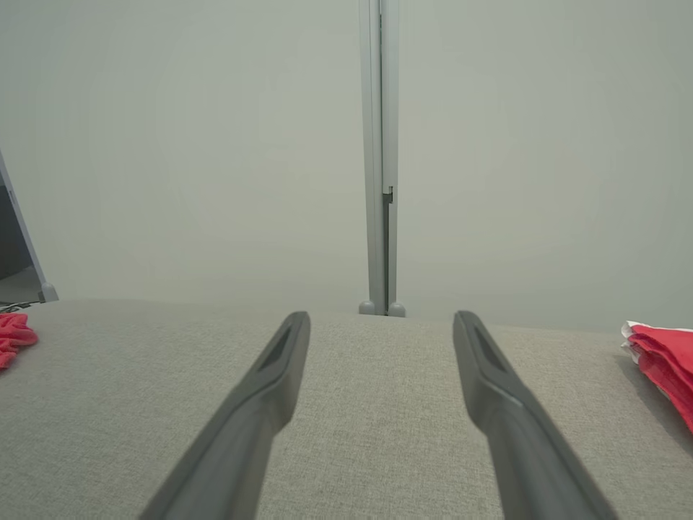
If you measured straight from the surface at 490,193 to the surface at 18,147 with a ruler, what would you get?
Close to 1.173 m.

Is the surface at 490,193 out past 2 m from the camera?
No.

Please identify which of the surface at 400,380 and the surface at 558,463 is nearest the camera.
Should be the surface at 558,463.

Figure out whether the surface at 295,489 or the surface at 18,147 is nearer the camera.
The surface at 295,489 is nearer.

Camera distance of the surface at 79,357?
It's about 0.401 m away.

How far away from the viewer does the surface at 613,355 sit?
Depth: 0.356 m.

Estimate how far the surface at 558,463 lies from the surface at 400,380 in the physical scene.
About 0.281 m apart.

